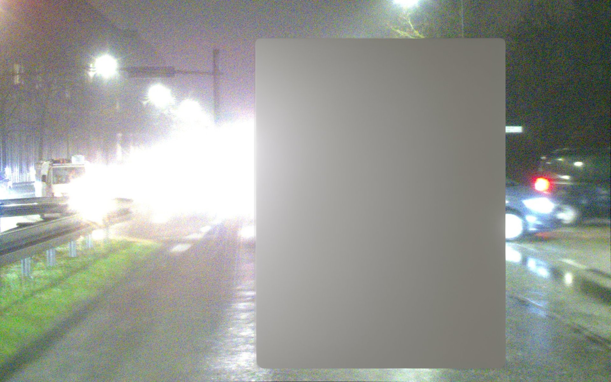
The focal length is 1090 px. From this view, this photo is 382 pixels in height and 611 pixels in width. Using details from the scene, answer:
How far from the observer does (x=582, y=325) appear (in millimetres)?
10670

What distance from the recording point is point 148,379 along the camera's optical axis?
26.1 feet

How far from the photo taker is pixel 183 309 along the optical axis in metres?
12.0

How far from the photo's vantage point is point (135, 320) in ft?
36.4

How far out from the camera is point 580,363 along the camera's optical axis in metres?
8.76

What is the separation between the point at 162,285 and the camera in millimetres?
14006

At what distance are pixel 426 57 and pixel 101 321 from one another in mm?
45840

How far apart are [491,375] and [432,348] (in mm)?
1101

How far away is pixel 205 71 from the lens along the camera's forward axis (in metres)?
45.4

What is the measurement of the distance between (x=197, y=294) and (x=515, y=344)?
4686 mm

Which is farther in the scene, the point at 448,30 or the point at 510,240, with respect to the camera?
the point at 448,30

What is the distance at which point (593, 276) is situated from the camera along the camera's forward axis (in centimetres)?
1537

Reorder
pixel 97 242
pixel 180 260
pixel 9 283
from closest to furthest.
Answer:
1. pixel 9 283
2. pixel 97 242
3. pixel 180 260

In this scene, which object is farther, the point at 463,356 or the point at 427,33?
the point at 427,33

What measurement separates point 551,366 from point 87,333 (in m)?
4.19

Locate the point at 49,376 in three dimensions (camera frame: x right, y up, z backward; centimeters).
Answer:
(-188, -140, -810)

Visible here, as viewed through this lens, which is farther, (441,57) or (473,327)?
(441,57)

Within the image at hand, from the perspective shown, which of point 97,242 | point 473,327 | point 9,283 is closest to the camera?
point 473,327

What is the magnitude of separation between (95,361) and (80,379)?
834 millimetres

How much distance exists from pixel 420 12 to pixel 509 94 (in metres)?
8.96

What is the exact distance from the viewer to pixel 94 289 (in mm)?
12040

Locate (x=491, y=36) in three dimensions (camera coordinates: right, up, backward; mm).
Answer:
(10095, 8052, -58665)

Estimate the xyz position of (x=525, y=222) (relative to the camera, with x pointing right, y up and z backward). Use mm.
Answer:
(4249, -674, -20891)
